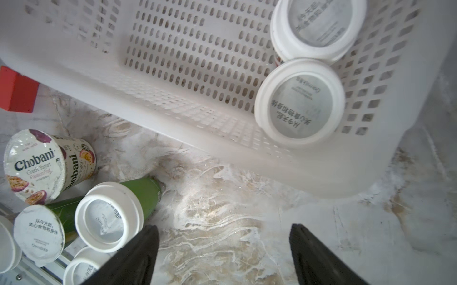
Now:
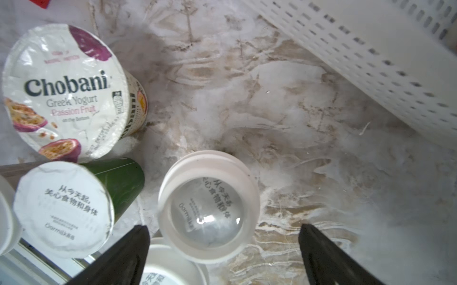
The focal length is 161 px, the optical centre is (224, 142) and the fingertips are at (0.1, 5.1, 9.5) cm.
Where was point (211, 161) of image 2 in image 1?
[100, 189]
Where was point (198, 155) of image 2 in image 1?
[97, 186]
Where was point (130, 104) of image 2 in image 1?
[68, 162]
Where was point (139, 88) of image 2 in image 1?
[84, 148]
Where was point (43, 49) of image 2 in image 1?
[20, 144]
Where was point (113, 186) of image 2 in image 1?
[66, 214]
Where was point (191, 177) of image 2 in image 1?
[89, 201]
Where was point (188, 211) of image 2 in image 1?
[102, 221]
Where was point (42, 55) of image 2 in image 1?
[21, 147]
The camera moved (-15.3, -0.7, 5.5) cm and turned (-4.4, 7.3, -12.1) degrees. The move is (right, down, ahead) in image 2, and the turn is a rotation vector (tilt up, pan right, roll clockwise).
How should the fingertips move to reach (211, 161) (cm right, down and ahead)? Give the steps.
Match in image 1: (100, 189)
Lens distortion: small
Without the rotation = (100, 189) rotated by (4.4, -7.3, 12.1) degrees = (59, 149)
Shift in x = 59 - 211 = -152 px
Pixels from centre = 59 - 224 = -165 px
Depth = (focal length * move right - pixels from centre * move ahead) / shift = (161 * (-15.3) - (-165) * 5.5) / (-152) = (-2463.3 - (-907.5)) / (-152) = -1555.8 / (-152) = 10.2 cm
Right of the camera = (x - centre x) * depth / focal length = (211 - 224) * 10.2 / 161 = -0.8 cm
Down from the camera = (y - centre y) * depth / focal length = (161 - 142) * 10.2 / 161 = 1.2 cm
Offset = (right, down, depth) - fingertips = (-0.8, 1.2, 10.2) - (0.1, 5.1, 9.5) = (-0.9, -3.9, 0.7) cm
Between the fingers? no
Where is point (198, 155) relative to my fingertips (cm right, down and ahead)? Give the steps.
Match in image 1: (97, 186)
Lens distortion: small
Without the rotation = (97, 186) rotated by (4.4, -7.3, 12.1) degrees = (56, 145)
Shift in x = 56 - 198 = -142 px
Pixels from centre = 56 - 224 = -168 px
Depth = (focal length * move right - pixels from centre * move ahead) / shift = (161 * (-15.3) - (-168) * 5.5) / (-142) = (-2463.3 - (-924)) / (-142) = -1539.3 / (-142) = 10.8 cm
Right of the camera = (x - centre x) * depth / focal length = (198 - 224) * 10.8 / 161 = -1.7 cm
Down from the camera = (y - centre y) * depth / focal length = (155 - 142) * 10.8 / 161 = 0.9 cm
Offset = (right, down, depth) - fingertips = (-1.7, 0.9, 10.8) - (0.1, 5.1, 9.5) = (-1.8, -4.2, 1.3) cm
Between the fingers? no
